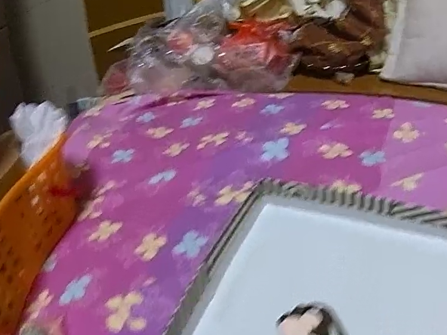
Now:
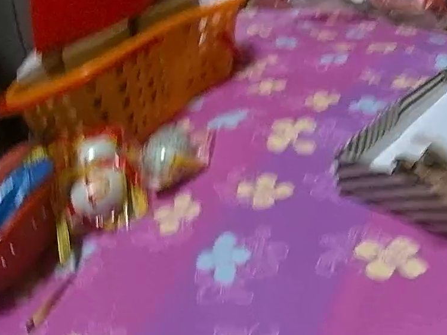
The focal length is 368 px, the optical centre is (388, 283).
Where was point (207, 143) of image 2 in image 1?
[62, 334]
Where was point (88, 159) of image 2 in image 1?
out of view
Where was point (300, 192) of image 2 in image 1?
out of view
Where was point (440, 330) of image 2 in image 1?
out of view
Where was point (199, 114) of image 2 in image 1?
[53, 276]
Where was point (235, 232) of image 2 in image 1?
out of view
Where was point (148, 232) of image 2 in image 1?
out of view
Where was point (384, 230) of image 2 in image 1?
out of view
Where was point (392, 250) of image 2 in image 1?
out of view
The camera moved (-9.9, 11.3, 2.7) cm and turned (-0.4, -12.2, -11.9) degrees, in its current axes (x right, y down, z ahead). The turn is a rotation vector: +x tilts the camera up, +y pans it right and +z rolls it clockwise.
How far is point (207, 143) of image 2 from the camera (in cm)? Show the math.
Same point in image 1: (62, 334)
Lens distortion: too large to triangulate
Estimated depth ≈ 28.4 cm
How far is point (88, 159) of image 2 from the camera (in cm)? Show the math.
Same point in image 1: out of view, so can't triangulate
Estimated depth ≈ 22.3 cm
